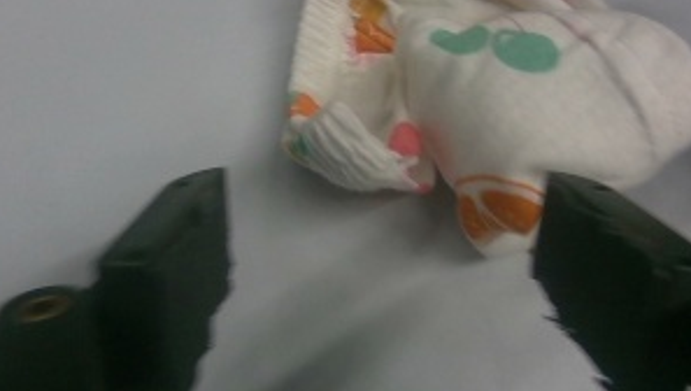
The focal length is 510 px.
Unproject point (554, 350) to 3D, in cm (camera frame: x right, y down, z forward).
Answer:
(5.8, 4.3, 14.1)

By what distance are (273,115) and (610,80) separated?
0.093 meters

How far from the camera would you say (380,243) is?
0.472 feet

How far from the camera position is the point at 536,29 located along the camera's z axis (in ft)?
0.405

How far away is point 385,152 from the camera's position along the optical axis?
0.407 ft

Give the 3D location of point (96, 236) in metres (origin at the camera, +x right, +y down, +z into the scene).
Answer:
(-0.062, 0.010, 0.125)

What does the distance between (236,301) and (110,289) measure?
0.060m

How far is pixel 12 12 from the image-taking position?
0.157 meters

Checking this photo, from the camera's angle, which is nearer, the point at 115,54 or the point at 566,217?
the point at 566,217

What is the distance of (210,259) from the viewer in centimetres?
8.6

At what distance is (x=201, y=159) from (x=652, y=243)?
0.113 meters

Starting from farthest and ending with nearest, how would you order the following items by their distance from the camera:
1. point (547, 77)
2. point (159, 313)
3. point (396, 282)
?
point (396, 282), point (547, 77), point (159, 313)

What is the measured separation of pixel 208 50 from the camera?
16.6 cm

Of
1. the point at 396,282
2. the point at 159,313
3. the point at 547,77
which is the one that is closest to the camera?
the point at 159,313

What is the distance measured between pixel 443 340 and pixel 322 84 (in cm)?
8.6

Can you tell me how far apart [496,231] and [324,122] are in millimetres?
49

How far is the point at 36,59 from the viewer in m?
0.149

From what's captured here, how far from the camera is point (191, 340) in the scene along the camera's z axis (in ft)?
0.253

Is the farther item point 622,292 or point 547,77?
point 547,77

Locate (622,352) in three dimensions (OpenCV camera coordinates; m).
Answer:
(0.040, 0.023, 0.073)

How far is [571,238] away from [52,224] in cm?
11.8

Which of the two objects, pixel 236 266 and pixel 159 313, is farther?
pixel 236 266

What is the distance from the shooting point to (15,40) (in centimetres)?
15.1
